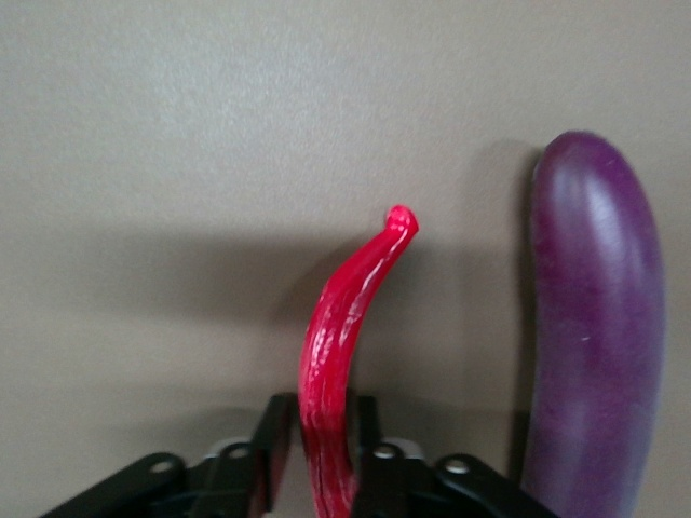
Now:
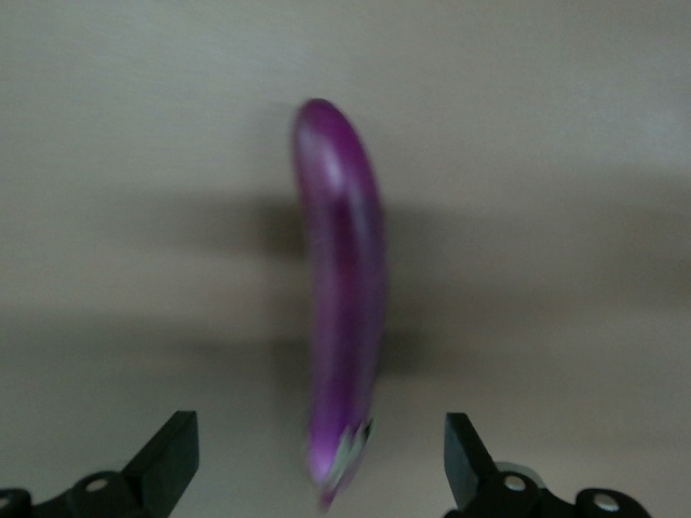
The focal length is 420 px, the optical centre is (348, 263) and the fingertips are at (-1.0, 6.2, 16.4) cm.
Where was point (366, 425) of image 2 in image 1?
out of view
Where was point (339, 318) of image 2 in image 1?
[592, 461]
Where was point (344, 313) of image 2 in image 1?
[598, 457]
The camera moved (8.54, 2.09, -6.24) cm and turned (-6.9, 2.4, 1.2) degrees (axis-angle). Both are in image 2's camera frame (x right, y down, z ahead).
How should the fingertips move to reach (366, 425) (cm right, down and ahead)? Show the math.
Same point in image 1: out of view, so can't triangulate
Depth ≈ 25.0 cm
Right of the camera = (x - centre x) * depth / focal length = (366 - 348) * 25.0 / 420 = 1.1 cm
Down from the camera = (y - centre y) * depth / focal length = (425 - 263) * 25.0 / 420 = 9.6 cm
From the fingertips = (right, down, depth) - fingertips = (1.1, 9.6, 25.0) - (-1.0, 6.2, 16.4) = (2.1, 3.4, 8.6) cm
Would the fingertips close on that exact spot? no
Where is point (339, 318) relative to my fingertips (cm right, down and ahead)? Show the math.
Same point in image 1: (592, 461)
Lens distortion: small
Without the rotation = (592, 461) rotated by (6.9, -2.4, -1.2) degrees = (562, 394)
Shift in x = 562 - 339 = 223 px
Pixels from centre = 562 - 348 = 214 px
Depth = (focal length * move right - pixels from centre * move ahead) / shift = (420 * 8.54 - 214 * (-6.24)) / 223 = (3586.8 - (-1335.36)) / 223 = 4922.16 / 223 = 22.1 cm
Right of the camera = (x - centre x) * depth / focal length = (339 - 348) * 22.1 / 420 = -0.5 cm
Down from the camera = (y - centre y) * depth / focal length = (318 - 263) * 22.1 / 420 = 2.9 cm
From the fingertips = (right, down, depth) - fingertips = (-0.5, 2.9, 22.1) - (-1.0, 6.2, 16.4) = (0.5, -3.3, 5.7) cm
Would the fingertips close on that exact spot? no
